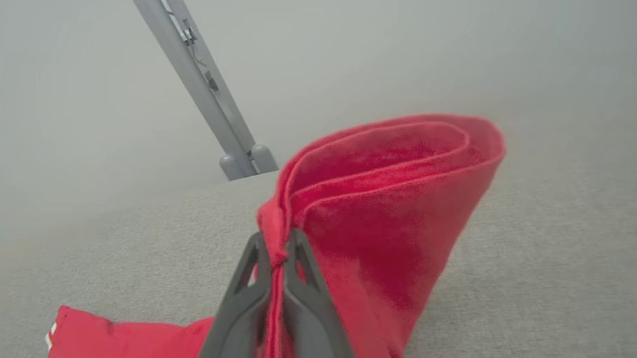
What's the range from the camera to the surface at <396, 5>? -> Approx. 0.542 m
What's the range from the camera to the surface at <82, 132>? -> Approx. 0.712 m
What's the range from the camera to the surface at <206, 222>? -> Approx. 0.359 m
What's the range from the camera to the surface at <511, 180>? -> Approx. 0.287 m
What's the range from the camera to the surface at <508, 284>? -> Approx. 0.218 m
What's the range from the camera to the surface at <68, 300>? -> Approx. 0.319 m
